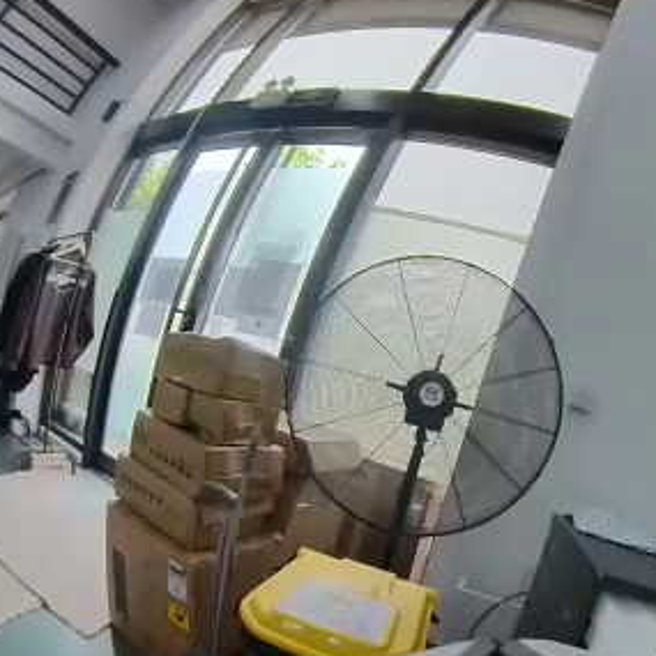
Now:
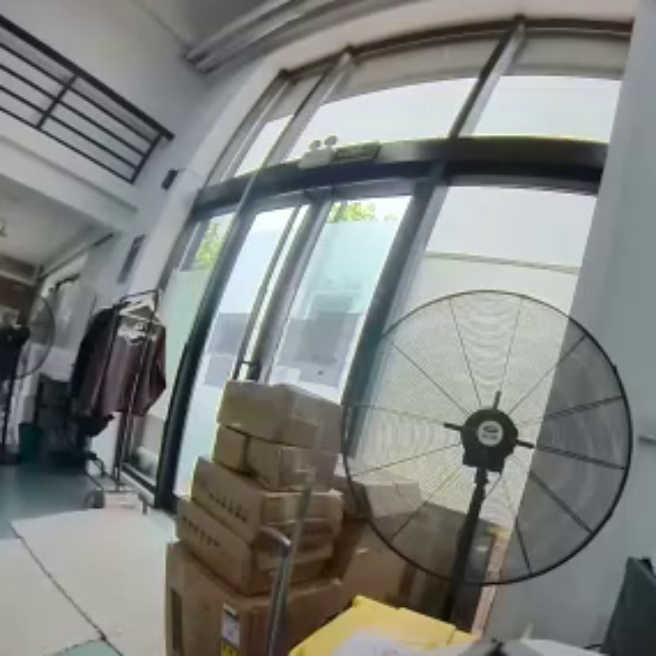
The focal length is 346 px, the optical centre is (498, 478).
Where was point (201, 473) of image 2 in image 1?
[140, 428]
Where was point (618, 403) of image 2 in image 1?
[552, 373]
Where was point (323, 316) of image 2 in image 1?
[263, 264]
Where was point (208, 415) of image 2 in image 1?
[140, 367]
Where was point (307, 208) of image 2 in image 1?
[255, 150]
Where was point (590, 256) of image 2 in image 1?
[540, 227]
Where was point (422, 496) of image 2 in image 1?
[362, 453]
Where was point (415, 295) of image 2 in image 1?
[361, 250]
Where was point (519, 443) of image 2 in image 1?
[457, 405]
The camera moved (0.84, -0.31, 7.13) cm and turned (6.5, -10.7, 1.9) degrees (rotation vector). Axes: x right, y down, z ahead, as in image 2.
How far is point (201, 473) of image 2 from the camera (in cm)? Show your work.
In image 1: (140, 428)
Lens distortion: too large to triangulate
Depth ~ 89.6 cm
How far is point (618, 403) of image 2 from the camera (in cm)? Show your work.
In image 1: (552, 373)
Lens distortion: small
Without the rotation = (552, 373) rotated by (-6.5, 10.7, -1.9) degrees = (615, 408)
Shift in y = 408 - 403 = 5 px, too small to triangulate
Depth ~ 92.8 cm
